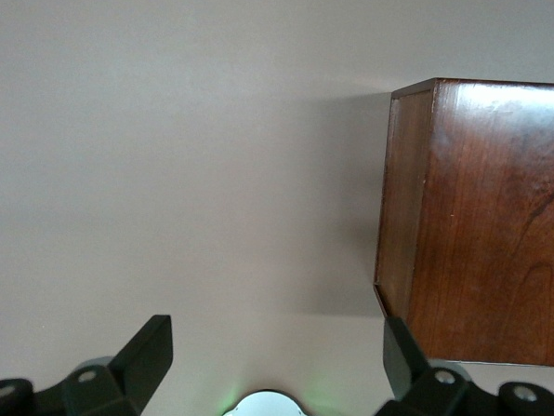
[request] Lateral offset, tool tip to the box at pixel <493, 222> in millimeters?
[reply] right: 234
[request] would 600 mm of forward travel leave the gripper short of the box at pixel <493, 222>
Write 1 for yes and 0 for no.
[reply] 0
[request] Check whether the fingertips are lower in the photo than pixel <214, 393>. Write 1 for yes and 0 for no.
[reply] 0
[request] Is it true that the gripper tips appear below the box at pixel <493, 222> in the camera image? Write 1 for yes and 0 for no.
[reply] 1
